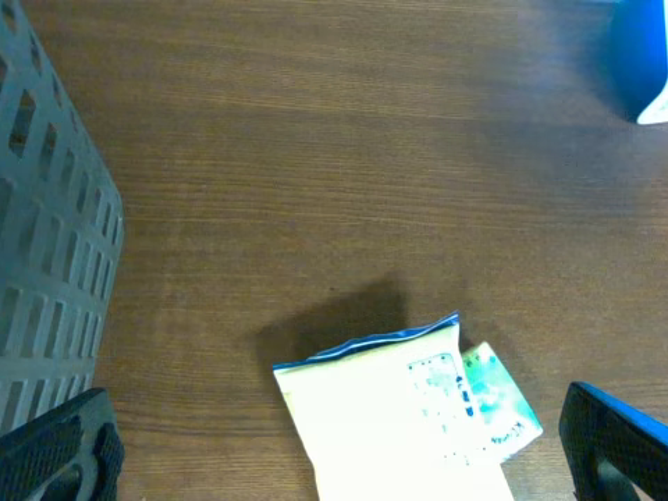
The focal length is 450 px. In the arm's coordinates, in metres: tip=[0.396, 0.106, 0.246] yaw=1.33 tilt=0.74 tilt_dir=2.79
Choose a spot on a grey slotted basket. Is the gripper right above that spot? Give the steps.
Grey slotted basket: pixel (10, 208)
Where the gripper would land: (307, 390)
Gap right in the image ≈ -0.129 m
Gap up in the image ≈ 0.074 m
Image right, in the arm's axes = (cos(yaw), sin(yaw)) = (cos(1.33), sin(1.33)) = (0.238, 0.971)
Image up, in the arm's axes = (-sin(yaw), cos(yaw)) = (-0.971, 0.238)
Move = gap right × image right + gap up × image up = -0.129 × (0.238, 0.971) + 0.074 × (-0.971, 0.238) = (-0.103, -0.108) m
New position = tip + move = (0.396, 0.106) + (-0.103, -0.108) = (0.293, -0.002) m
Distance to move = √((-0.103)² + (-0.108)²) = 0.149 m
Lined up (within 0.02 m)? 0.149 ≥ 0.02, so no
